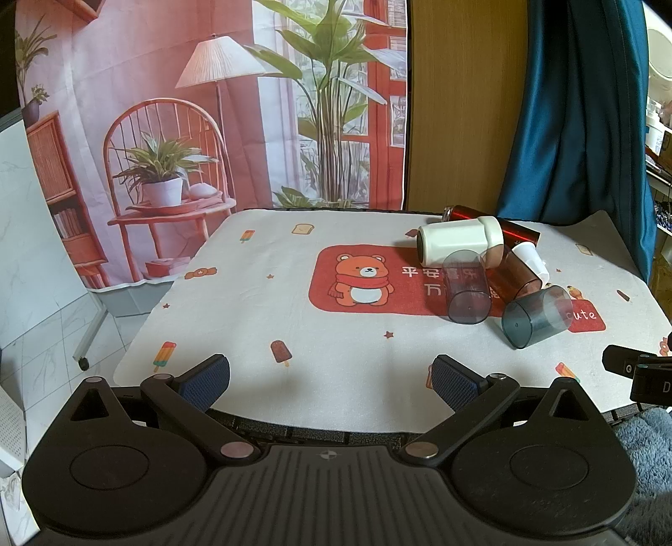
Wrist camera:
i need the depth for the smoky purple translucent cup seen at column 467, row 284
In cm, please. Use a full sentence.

The smoky purple translucent cup seen at column 467, row 284 has a depth from the camera of 37.8 centimetres.

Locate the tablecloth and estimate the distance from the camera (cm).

column 356, row 279, 48.6 centimetres

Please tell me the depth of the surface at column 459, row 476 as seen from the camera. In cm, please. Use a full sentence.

The distance from the camera to the surface at column 459, row 476 is 4.9 centimetres.

